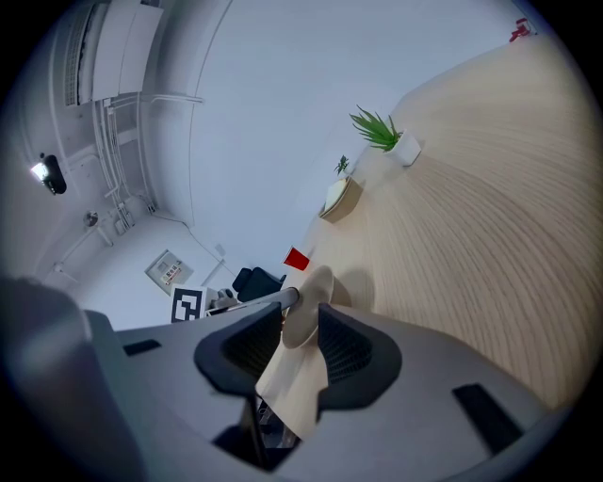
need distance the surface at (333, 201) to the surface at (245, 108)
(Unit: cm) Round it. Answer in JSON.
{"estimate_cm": 98}
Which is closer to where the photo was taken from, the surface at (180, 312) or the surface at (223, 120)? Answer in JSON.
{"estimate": "surface at (180, 312)"}
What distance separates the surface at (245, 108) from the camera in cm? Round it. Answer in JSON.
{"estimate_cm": 77}
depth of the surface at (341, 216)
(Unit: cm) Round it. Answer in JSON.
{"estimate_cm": 41}
